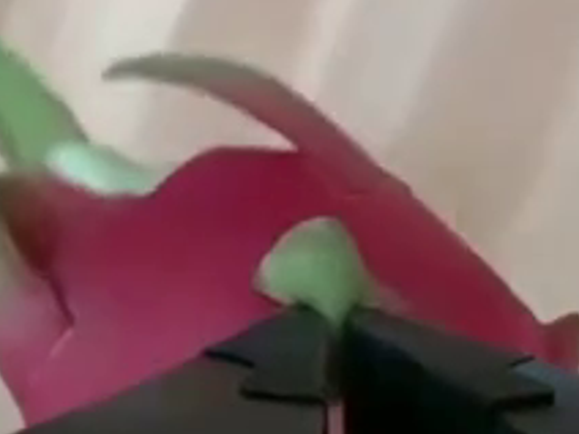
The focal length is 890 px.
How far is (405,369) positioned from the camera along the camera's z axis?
78 millimetres

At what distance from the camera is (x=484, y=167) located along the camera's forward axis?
32.1 cm

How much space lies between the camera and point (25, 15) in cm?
35.6

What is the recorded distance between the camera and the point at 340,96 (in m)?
0.33

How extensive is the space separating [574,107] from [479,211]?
0.05 metres

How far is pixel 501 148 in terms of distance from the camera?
32.0 cm

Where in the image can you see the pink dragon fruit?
(167, 266)

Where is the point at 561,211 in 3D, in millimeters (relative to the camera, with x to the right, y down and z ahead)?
(95, -2, 316)

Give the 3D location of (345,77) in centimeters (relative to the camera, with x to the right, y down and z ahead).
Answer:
(2.0, -5.2, 33.1)

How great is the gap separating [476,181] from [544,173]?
2.4 centimetres

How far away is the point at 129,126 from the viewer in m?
0.35

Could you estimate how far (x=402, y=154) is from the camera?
0.33m

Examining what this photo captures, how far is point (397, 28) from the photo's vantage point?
1.072ft
